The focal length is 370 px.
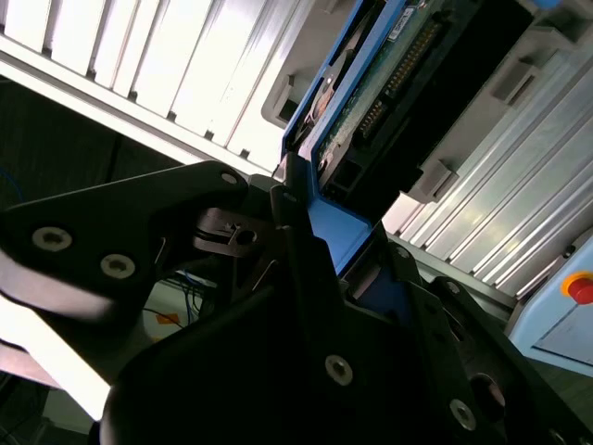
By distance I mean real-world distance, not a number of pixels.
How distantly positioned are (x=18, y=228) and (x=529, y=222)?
0.477 m

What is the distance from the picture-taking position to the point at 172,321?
1.429m

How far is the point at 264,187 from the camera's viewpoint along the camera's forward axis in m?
0.121

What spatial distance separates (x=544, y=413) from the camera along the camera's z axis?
0.271 feet

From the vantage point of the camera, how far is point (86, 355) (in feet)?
0.207

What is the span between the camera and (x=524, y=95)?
0.319 meters

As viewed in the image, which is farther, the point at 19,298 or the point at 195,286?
the point at 195,286

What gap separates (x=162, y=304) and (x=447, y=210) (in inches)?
48.27

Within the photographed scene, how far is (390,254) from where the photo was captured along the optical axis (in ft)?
0.394

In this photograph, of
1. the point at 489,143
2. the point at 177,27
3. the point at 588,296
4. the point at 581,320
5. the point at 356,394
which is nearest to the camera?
the point at 356,394

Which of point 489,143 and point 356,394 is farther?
point 489,143

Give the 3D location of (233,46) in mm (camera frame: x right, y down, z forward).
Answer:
(-55, -155, 326)

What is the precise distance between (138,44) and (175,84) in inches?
1.76

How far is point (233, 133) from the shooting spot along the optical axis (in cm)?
36.8

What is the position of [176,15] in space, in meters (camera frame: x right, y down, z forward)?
(-0.102, -0.177, 0.313)

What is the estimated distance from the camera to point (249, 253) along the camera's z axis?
0.109 m

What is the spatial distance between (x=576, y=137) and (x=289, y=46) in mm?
302

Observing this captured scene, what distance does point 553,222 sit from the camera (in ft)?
1.377

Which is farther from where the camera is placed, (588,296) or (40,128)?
(40,128)

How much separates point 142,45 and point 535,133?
1.270 feet

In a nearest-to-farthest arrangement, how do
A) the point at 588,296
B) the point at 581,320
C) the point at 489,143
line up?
the point at 489,143 < the point at 588,296 < the point at 581,320

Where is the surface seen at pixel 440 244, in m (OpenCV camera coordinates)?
(0.173, 0.029, 0.435)

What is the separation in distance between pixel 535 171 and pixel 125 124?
0.426 metres
